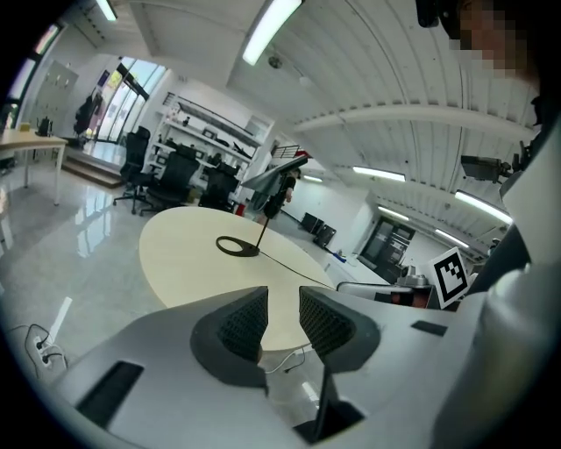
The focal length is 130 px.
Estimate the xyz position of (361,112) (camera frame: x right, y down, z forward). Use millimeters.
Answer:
(1170, -1611, 1402)

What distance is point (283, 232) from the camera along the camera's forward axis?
13.990 feet

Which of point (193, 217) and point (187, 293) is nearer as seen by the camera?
point (187, 293)

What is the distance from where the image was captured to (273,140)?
2.774 m

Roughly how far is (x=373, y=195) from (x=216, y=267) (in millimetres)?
5472

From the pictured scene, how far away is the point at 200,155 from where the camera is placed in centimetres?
208.8

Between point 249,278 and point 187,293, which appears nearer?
point 187,293

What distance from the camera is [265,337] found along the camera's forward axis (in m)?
0.243

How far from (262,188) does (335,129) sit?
2.817 m

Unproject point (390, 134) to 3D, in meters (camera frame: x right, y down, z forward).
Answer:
(1.795, -1.459, 1.546)

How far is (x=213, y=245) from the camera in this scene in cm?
49.6

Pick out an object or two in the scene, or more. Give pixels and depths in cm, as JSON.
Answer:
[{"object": "lamp", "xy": [268, 179], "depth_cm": 50.1}]

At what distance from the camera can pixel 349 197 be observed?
4575 mm

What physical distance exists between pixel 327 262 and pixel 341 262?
0.448ft

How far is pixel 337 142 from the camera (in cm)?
271.7

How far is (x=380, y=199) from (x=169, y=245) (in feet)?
19.247

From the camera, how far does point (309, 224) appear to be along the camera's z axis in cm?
514.1

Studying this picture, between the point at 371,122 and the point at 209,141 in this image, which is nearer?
the point at 371,122
